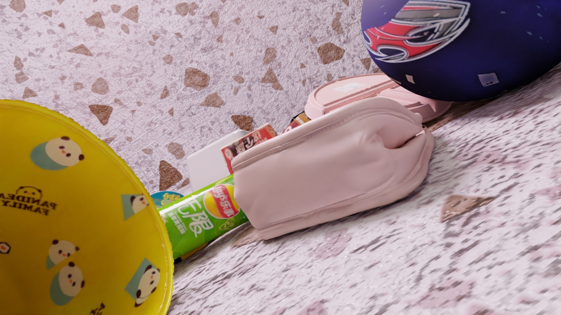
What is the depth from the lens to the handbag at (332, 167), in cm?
45.3
